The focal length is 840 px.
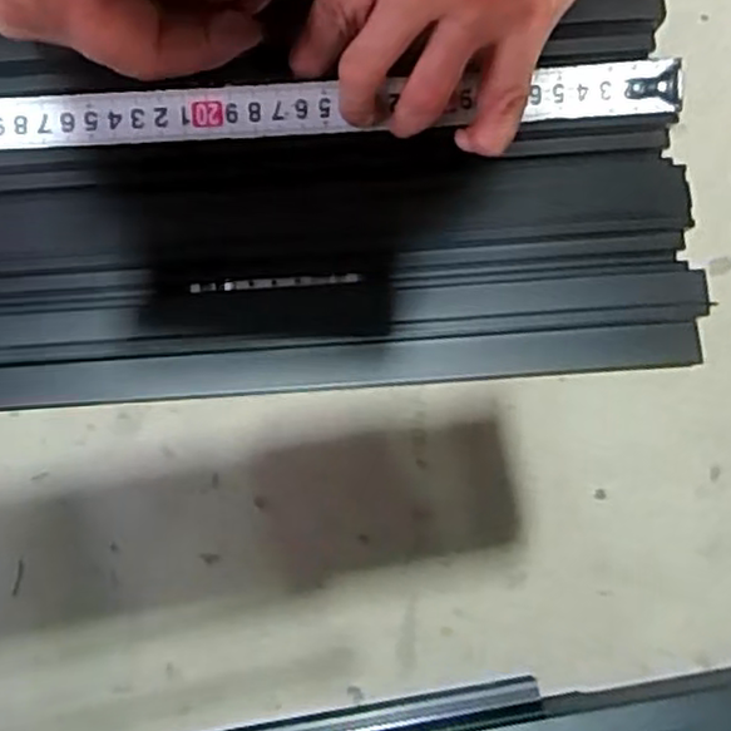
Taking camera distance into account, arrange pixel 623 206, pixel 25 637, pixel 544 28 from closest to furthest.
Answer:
pixel 544 28
pixel 623 206
pixel 25 637

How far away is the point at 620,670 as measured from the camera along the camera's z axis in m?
1.195

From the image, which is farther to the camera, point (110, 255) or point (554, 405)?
point (554, 405)

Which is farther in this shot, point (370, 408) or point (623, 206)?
point (370, 408)

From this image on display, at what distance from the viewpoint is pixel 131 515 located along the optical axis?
120.1cm

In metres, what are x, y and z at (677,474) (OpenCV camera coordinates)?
(0.439, 0.150, 1.233)

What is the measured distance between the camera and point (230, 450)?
121.8 centimetres

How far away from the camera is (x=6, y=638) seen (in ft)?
3.837

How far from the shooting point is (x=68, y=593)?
3.866 feet

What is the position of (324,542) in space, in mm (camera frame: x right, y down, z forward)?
(-59, 243, 1201)

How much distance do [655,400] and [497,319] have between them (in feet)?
3.153

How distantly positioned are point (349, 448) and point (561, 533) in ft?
1.038

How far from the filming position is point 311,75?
34.0 cm

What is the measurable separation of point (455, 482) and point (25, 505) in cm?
61.2

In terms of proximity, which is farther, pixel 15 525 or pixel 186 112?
pixel 15 525

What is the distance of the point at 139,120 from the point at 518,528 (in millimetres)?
978

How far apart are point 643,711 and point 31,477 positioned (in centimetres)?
106.0

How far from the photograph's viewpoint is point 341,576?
3.915 feet

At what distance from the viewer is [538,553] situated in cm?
121.0

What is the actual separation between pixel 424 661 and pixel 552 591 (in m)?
0.199

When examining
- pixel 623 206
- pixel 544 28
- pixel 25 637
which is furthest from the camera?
pixel 25 637

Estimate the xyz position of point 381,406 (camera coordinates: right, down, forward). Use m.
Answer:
(0.022, 0.057, 1.223)

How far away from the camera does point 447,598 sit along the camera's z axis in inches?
47.10
